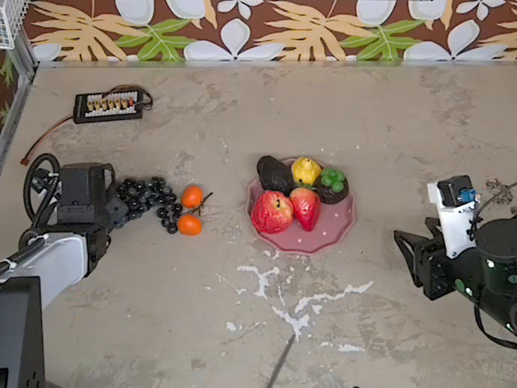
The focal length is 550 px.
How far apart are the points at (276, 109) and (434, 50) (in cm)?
39.5
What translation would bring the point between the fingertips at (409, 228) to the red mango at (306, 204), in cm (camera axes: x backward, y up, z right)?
-18.4, 0.3, -12.7
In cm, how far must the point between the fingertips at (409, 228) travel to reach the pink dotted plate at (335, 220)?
23.2
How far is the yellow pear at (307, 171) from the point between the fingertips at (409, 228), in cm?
27.0
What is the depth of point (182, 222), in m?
0.949
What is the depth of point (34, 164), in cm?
77.4
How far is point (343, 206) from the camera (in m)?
0.976
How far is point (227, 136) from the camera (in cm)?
110.5
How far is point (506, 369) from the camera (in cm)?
83.4
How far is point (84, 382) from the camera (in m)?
0.821
